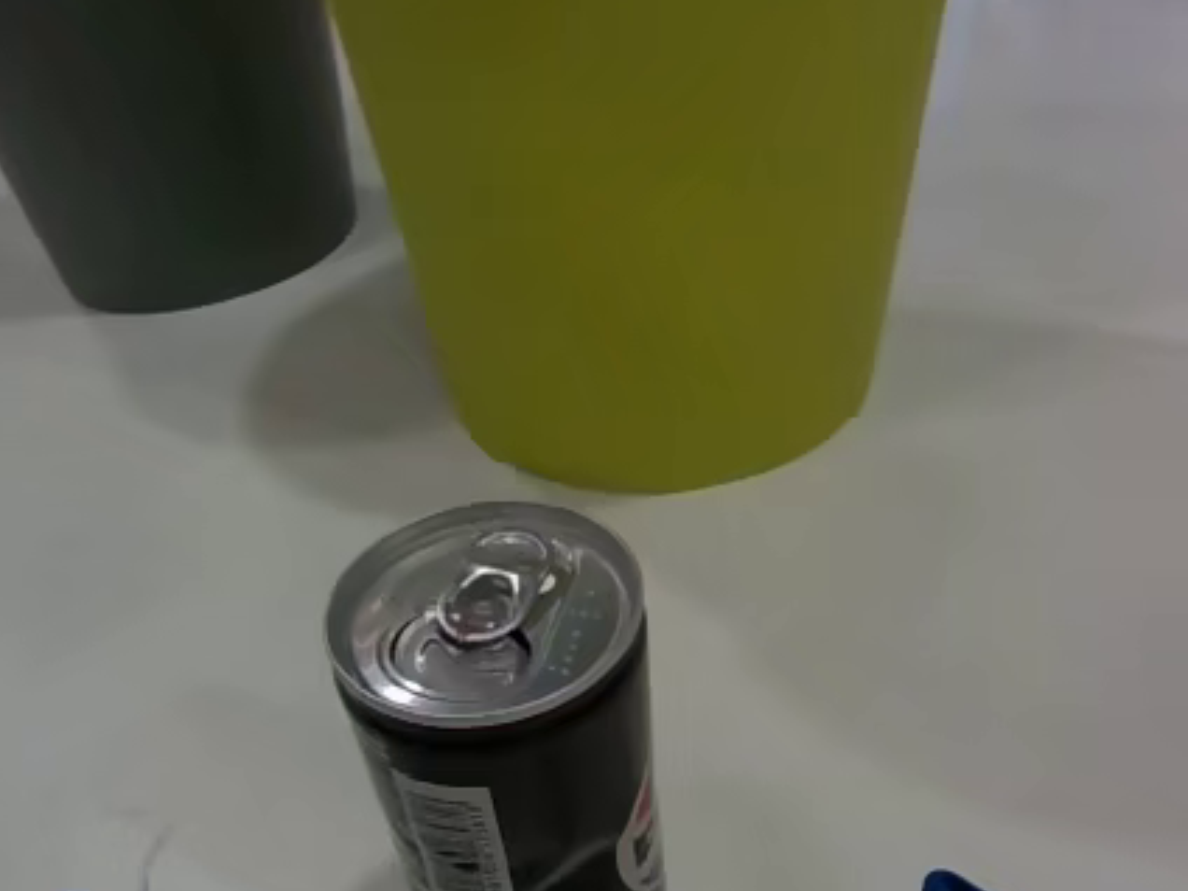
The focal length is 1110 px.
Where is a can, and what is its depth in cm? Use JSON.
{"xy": [500, 704], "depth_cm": 16.1}
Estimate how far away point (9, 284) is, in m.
0.56
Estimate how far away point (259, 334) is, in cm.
48.2
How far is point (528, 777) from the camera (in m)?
0.17
